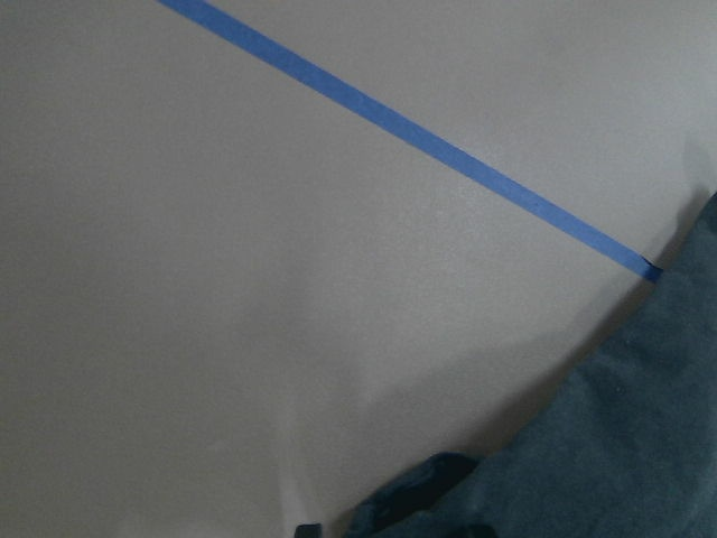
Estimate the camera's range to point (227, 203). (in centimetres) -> 18.2 cm
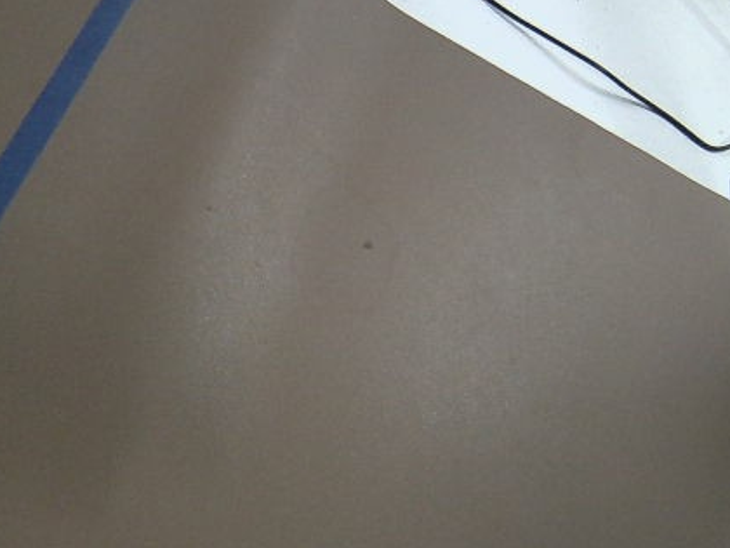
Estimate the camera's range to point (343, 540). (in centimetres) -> 25.8 cm
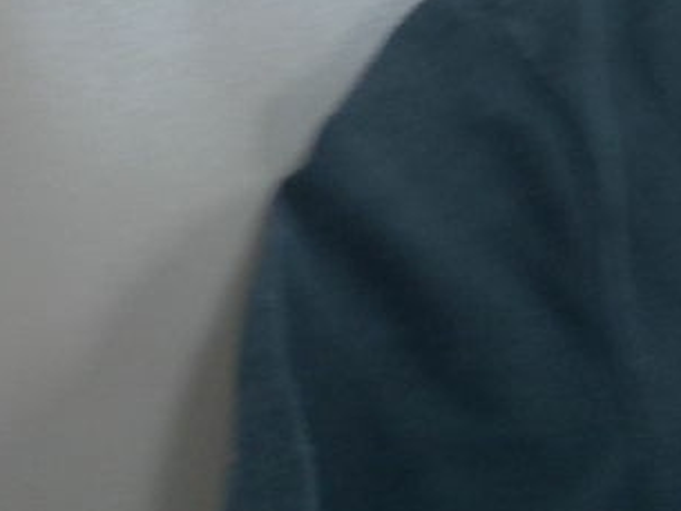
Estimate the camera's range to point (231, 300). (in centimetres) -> 25.3 cm
